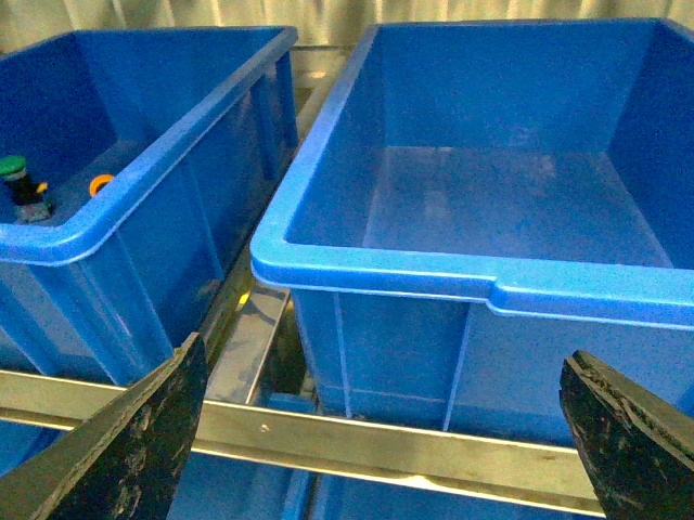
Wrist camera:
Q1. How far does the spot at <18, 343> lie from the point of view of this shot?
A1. I'd say 30.6cm.

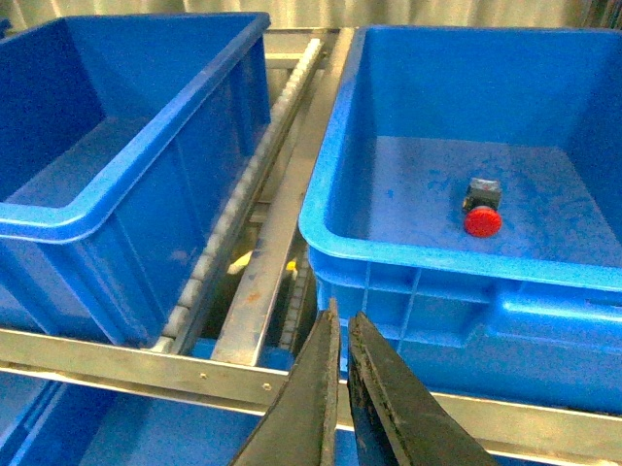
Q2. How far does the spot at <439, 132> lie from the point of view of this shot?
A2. I'd say 60.7cm.

